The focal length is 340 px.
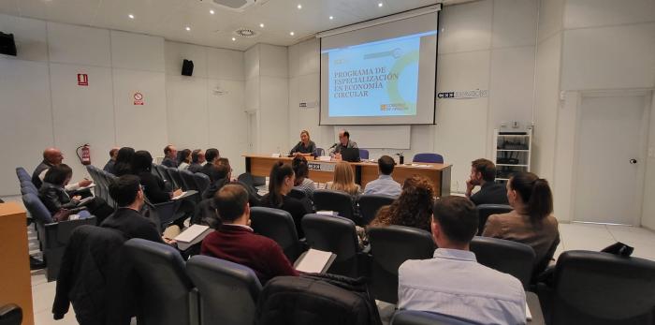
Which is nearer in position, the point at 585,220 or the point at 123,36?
the point at 585,220

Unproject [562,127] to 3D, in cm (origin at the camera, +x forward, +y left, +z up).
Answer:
(567, -393, 58)

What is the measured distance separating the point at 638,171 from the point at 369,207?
492 cm

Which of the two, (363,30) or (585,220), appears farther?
(363,30)

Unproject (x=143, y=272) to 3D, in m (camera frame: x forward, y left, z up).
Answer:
(1.90, 1.03, -0.61)

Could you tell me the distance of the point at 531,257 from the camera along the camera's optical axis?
189 cm

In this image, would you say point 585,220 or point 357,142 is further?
point 357,142

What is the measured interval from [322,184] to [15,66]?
24.9 ft

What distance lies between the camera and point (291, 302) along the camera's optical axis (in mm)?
1143

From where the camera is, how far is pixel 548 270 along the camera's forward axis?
2.10 meters

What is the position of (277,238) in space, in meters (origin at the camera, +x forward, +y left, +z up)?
(2.65, 0.39, -0.59)

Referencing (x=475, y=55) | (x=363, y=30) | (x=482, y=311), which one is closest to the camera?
(x=482, y=311)

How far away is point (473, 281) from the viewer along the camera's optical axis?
1191 mm

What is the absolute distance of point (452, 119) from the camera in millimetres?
7434

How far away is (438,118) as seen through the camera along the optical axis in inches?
300

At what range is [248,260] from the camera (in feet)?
5.45

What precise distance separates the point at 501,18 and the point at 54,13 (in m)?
9.53

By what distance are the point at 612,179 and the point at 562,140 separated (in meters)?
0.96

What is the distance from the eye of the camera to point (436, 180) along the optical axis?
17.4 ft

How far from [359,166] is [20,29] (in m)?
8.37

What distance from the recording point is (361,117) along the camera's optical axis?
8.66 metres

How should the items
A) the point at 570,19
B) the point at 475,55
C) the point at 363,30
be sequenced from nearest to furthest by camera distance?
the point at 570,19 → the point at 475,55 → the point at 363,30

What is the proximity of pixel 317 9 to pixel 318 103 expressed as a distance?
2.90 metres
